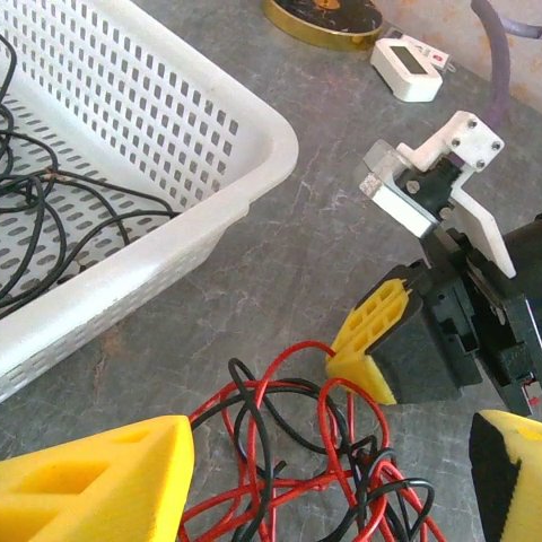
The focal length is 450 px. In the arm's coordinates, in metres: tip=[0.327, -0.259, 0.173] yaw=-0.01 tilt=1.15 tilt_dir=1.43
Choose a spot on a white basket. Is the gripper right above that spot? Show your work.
White basket: pixel (133, 107)
Where the gripper would land: (248, 531)
Error right in the image ≈ -0.107 m
Error up in the image ≈ 0.236 m
Image right, in the arm's axes = (cos(yaw), sin(yaw)) = (cos(-0.01), sin(-0.01)) = (1.000, -0.010)
Image up, in the arm's axes = (-sin(yaw), cos(yaw)) = (0.010, 1.000)
Move = error right · image right + error up · image up = -0.107 · (1.000, -0.010) + 0.236 · (0.010, 1.000) = (-0.105, 0.237) m
Target = tip + move = (0.327, -0.259) + (-0.105, 0.237) = (0.222, -0.022) m
Distance to move = √((-0.105)² + 0.237²) = 0.259 m
Lined up (within 0.02 m)? 0.259 ≥ 0.02, so no
